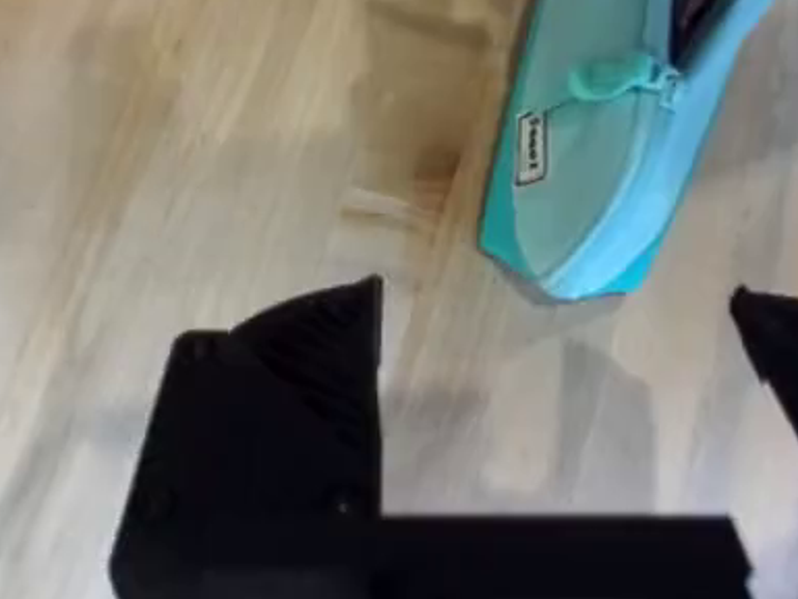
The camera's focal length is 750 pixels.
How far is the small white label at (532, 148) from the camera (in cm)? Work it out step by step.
True size ≈ 3.1 cm
Edges: (532, 112), (532, 183)
Size in the image = 183 − 112 = 71 px
Depth = focal length × true size ÷ size in the image = 750 × 3.1 ÷ 71 = 32.7 cm
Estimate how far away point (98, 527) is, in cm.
31.1
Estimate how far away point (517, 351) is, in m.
0.340
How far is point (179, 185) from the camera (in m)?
0.347
